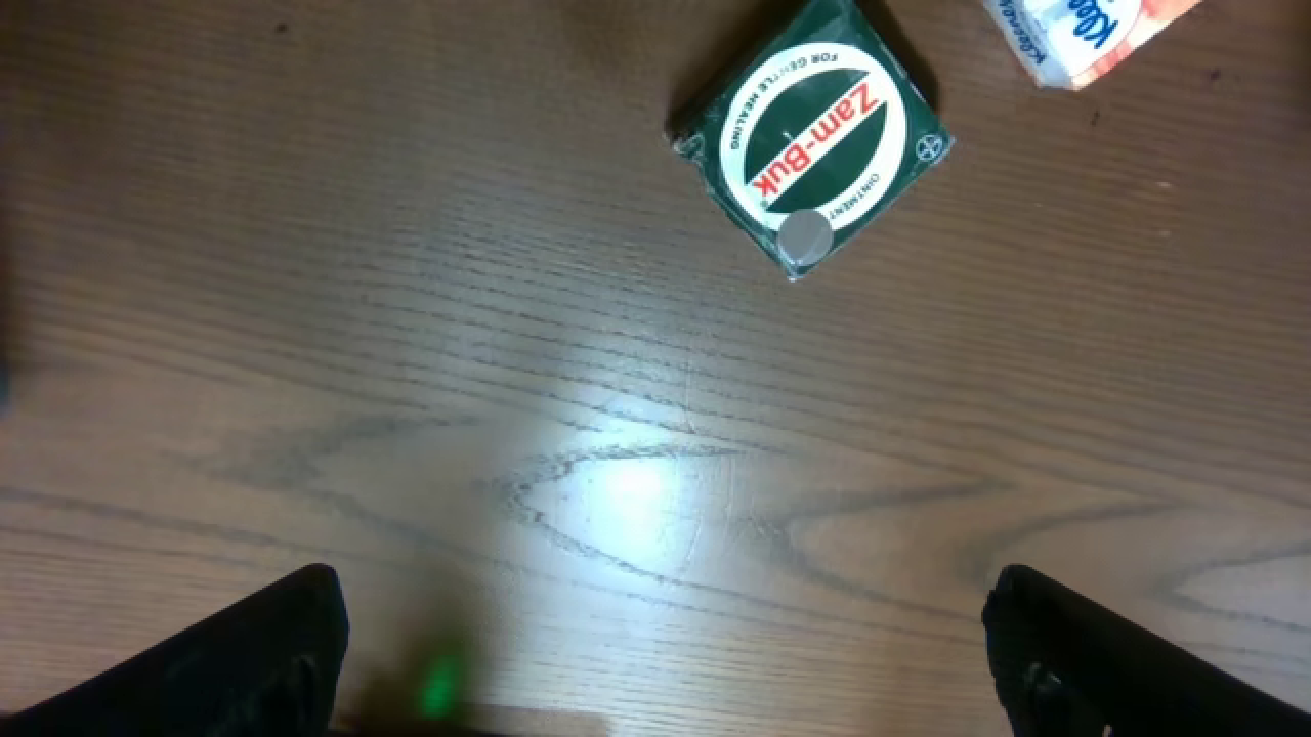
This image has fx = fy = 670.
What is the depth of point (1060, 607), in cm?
7.9
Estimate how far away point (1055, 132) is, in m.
0.22
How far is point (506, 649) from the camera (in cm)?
31.8
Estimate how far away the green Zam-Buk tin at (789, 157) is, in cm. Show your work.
Physical span: about 6.4 cm
Edges: (727, 213), (896, 61)
Apparent span = sqrt((896 - 727)^2 + (213 - 61)^2) = 227 px
Distance from the camera = focal length * physical span / apparent span = 670 * 6.4 / 227 = 18.9 cm
